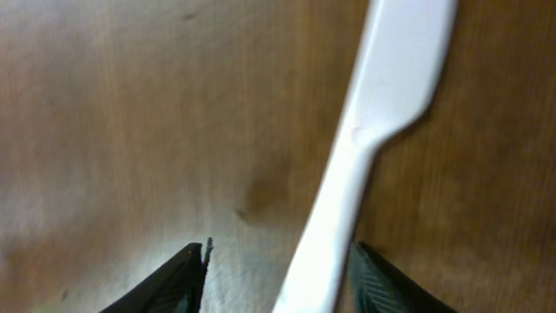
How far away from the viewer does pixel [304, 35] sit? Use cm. 9.2 cm
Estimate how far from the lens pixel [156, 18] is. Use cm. 10.2 cm
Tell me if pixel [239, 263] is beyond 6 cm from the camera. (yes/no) yes
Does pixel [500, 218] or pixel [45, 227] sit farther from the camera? pixel [45, 227]
